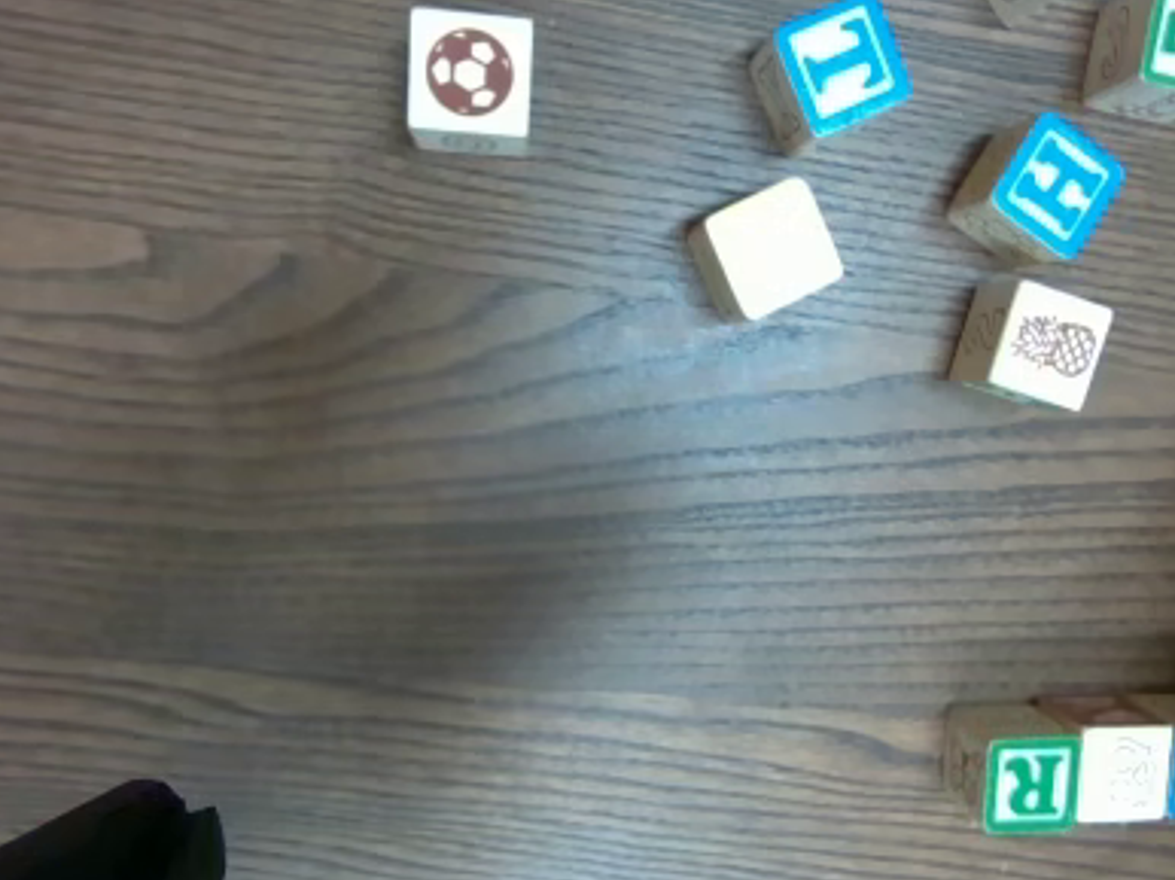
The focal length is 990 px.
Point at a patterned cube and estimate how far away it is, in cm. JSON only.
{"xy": [829, 68], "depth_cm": 26.0}
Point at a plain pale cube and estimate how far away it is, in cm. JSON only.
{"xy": [762, 242], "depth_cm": 26.4}
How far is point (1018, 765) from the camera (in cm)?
29.6
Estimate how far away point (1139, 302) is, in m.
0.314
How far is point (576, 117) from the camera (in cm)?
28.3
